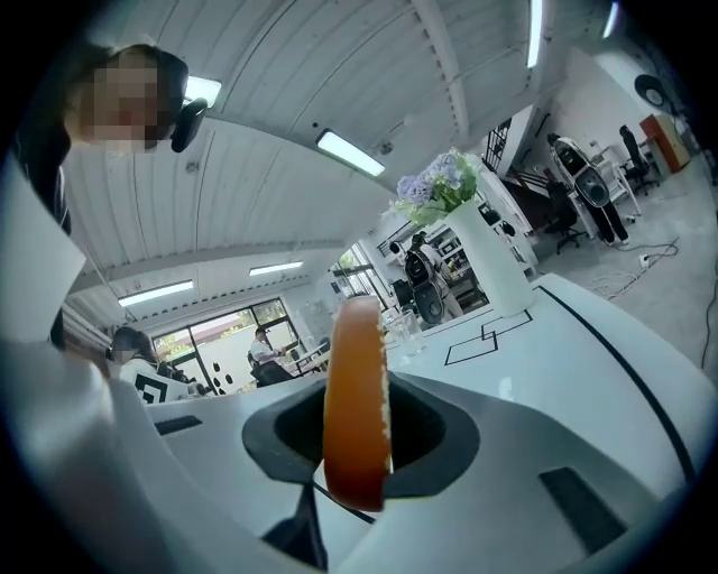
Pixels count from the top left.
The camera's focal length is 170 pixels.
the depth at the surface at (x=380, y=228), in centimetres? Maybe 634.3 centimetres.
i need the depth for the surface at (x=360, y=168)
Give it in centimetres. Maybe 226.0 centimetres.
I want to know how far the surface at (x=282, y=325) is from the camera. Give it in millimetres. Around 4646 millimetres.
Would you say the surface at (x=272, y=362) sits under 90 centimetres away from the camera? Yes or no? no
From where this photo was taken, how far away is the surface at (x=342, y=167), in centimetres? Close to 203.5 centimetres.
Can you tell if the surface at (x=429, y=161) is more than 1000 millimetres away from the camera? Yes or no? yes
